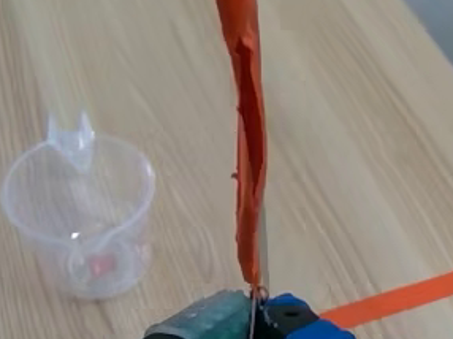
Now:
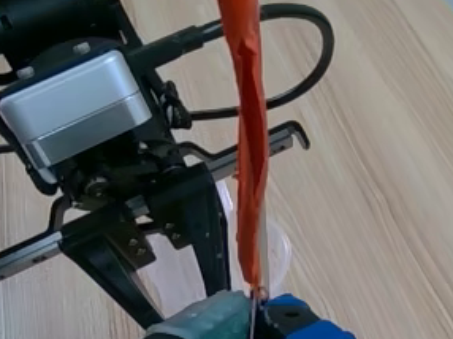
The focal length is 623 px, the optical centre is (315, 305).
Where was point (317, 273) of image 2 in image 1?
[196, 199]
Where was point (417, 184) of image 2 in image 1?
[298, 104]
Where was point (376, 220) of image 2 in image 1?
hidden
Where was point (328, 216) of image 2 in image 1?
[207, 140]
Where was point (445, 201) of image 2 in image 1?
[327, 121]
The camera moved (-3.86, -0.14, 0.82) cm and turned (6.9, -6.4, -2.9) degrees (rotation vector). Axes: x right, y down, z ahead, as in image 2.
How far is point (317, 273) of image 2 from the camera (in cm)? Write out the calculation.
Same point in image 1: (196, 199)
Lens distortion: small
With the camera's turn undone = (196, 199) rotated by (-6.9, 6.4, 2.9) degrees = (272, 272)
Disparity in x = 272 - 317 = -45 px
Pixels from centre = 272 - 315 = -43 px
Depth = (focal length * move right - pixels from centre * move ahead) / disparity = (623 * (-3.86) - (-43) * 0.82) / (-45) = (-2404.78 - (-35.26)) / (-45) = -2369.52 / (-45) = 52.7 cm
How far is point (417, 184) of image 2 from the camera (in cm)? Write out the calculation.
Same point in image 1: (298, 104)
Lens distortion: small
With the camera's turn undone = (298, 104) rotated by (-6.9, 6.4, 2.9) degrees = (375, 185)
Disparity in x = 375 - 417 = -42 px
Pixels from centre = 375 - 315 = 60 px
Depth = (focal length * move right - pixels from centre * move ahead) / disparity = (623 * (-3.86) - 60 * 0.82) / (-42) = (-2404.78 - 49.2) / (-42) = -2453.98 / (-42) = 58.4 cm
